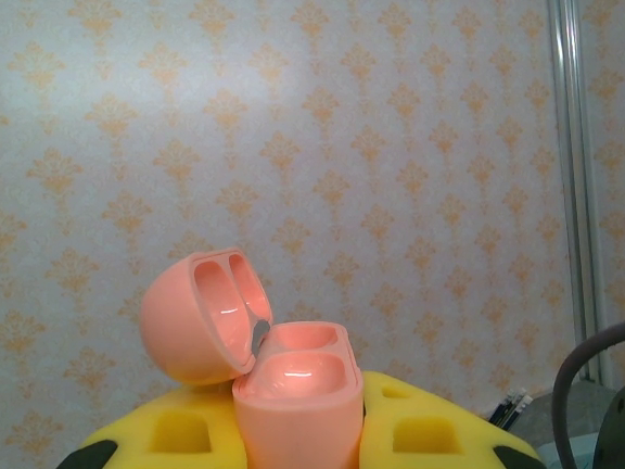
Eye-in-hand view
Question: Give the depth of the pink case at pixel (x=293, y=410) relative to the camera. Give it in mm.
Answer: Roughly 65 mm

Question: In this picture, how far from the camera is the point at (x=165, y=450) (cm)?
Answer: Roughly 7.5 cm

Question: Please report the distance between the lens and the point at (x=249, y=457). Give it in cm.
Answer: Roughly 6.9 cm

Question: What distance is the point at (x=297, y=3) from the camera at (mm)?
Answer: Roughly 612 mm

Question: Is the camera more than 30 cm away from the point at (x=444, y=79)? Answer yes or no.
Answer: Yes

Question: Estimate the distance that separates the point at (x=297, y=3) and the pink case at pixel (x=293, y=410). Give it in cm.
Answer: Roughly 65.4 cm

